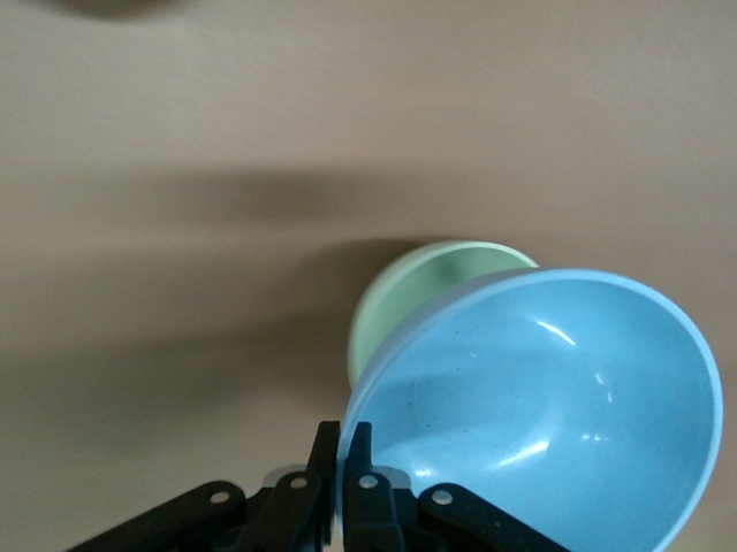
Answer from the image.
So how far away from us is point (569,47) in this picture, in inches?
around 11.2 inches
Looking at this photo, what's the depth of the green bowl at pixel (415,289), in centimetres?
around 27.7 centimetres
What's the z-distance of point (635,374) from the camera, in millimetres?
around 179 millimetres
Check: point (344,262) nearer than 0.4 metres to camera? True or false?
true
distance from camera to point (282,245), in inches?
around 11.0 inches
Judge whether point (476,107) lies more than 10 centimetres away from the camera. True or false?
true
